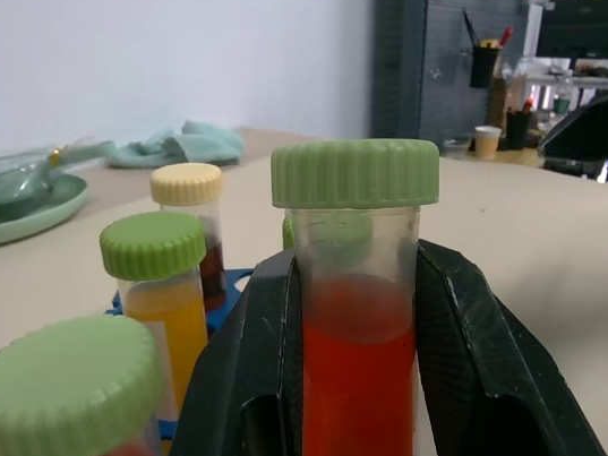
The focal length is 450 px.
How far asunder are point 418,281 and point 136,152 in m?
0.658

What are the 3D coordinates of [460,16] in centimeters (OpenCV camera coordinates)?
(41.6, -56.6, 116.1)

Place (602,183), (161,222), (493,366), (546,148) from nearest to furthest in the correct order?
1. (493,366)
2. (161,222)
3. (546,148)
4. (602,183)

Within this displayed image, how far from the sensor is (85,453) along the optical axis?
3.16 inches

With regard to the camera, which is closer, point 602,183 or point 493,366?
point 493,366

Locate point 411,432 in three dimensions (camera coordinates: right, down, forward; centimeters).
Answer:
(2.3, 4.3, 9.3)

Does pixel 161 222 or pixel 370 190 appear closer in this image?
pixel 370 190

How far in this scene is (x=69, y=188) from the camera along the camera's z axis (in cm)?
50.1

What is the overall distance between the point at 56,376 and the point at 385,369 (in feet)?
0.207

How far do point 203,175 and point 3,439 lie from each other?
0.466 ft

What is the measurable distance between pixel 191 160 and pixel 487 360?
1.999ft

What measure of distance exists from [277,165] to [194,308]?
0.089 meters

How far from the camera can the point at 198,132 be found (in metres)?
0.661

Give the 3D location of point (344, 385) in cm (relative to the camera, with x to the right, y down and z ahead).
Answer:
(0.8, 3.1, 8.8)

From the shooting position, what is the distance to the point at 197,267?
15.3cm

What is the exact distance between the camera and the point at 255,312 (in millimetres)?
72

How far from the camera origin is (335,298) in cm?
8.6

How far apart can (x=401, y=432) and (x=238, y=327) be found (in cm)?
4.5

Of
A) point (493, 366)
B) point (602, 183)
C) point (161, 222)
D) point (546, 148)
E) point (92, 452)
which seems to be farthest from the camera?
point (602, 183)

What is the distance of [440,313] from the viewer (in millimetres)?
74

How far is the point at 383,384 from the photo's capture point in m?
0.087

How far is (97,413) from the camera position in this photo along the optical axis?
0.263ft

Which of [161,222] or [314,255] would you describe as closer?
[314,255]
